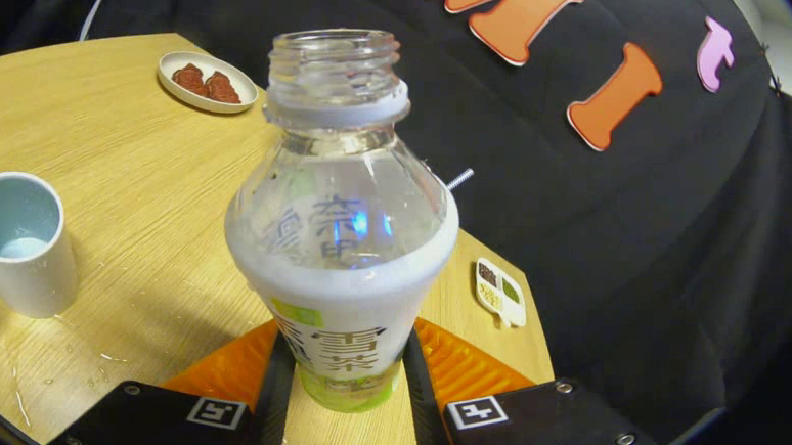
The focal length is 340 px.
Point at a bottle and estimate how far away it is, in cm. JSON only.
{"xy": [344, 218], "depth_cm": 7.2}
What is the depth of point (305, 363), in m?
0.11
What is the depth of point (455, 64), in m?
0.62
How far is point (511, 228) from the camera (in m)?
0.75
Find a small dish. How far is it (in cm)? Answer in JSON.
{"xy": [175, 59], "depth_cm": 54.8}
